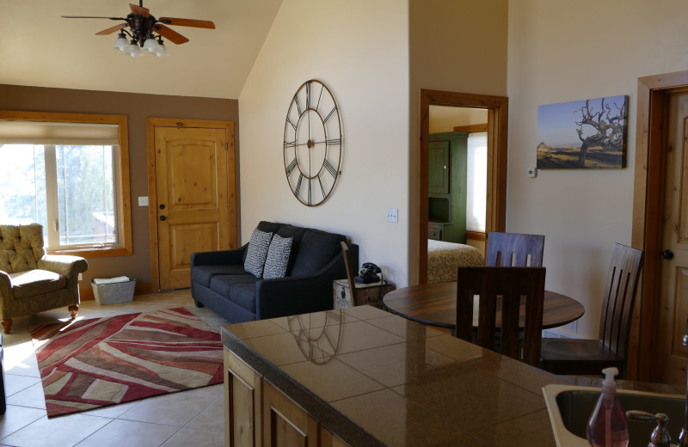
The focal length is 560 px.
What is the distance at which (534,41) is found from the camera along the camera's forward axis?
4402mm

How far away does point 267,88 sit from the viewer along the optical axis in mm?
6297

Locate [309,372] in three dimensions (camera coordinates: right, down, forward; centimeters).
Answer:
(-9, 37, 139)

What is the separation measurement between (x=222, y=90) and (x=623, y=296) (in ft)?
17.7

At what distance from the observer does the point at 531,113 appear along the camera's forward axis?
14.6ft

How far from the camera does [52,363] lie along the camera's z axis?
4230 mm

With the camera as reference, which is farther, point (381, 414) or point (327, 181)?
point (327, 181)

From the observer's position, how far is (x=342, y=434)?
116 cm

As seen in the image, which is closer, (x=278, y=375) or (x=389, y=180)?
(x=278, y=375)

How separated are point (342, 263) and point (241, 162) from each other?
294cm

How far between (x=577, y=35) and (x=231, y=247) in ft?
15.4

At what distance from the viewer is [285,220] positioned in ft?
19.7

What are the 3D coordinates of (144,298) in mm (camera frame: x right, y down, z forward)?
(-2296, 868, 6453)

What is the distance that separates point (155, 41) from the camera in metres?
4.34

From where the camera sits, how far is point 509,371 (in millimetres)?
1405

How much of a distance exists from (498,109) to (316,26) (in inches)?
74.5

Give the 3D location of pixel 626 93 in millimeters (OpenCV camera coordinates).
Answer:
(1902, -877, 3768)

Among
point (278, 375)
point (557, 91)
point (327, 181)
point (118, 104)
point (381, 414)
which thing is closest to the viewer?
point (381, 414)

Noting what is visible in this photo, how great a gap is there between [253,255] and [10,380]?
2292 millimetres

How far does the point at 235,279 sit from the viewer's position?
17.0 feet

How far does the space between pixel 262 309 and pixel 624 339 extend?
258 centimetres

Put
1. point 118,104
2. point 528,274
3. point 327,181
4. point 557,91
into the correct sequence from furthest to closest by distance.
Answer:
1. point 118,104
2. point 327,181
3. point 557,91
4. point 528,274

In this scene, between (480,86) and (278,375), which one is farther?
(480,86)
